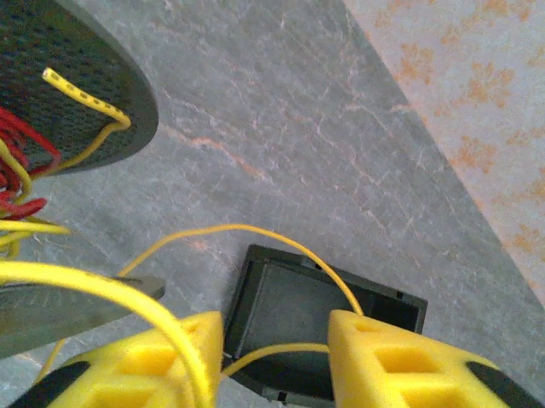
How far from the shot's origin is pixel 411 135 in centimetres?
45.3

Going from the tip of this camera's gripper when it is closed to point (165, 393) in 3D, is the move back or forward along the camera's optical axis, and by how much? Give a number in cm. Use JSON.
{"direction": "back", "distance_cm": 3.8}

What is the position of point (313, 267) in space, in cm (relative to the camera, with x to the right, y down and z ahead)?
(3.4, 6.0, 30.0)

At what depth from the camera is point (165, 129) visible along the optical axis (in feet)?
1.172

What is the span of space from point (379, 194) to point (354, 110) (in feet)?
0.370

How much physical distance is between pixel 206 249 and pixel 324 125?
0.208 m

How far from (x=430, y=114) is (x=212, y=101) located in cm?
29.2

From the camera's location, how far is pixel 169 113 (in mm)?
361

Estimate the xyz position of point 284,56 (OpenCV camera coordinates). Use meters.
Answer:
(0.011, -0.180, 0.413)

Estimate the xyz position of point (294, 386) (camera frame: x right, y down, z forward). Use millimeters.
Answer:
(17, 168, 300)

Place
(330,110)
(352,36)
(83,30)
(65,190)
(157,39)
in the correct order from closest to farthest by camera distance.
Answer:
(83,30), (65,190), (157,39), (330,110), (352,36)

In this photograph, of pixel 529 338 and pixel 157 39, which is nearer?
pixel 157 39

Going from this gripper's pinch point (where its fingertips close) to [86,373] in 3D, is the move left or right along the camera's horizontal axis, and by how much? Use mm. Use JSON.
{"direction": "left", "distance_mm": 35}

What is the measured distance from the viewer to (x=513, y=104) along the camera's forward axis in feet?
1.191

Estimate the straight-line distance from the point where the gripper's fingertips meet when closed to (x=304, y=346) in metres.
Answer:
0.299

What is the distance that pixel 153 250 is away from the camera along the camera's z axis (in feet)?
1.098

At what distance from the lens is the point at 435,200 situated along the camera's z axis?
17.68 inches

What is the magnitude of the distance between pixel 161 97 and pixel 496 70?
365mm

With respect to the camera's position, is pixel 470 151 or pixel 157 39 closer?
pixel 157 39

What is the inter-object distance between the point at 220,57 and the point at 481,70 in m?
0.297

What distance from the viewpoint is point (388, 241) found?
41.8 cm

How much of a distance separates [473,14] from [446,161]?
0.187 metres

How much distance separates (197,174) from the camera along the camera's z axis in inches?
14.19

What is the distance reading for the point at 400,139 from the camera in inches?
17.57

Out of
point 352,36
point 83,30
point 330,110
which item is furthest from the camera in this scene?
point 352,36

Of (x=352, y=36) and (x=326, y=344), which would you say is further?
(x=352, y=36)

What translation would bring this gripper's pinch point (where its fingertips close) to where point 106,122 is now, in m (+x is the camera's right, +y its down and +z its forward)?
(-0.060, -0.063, 0.023)
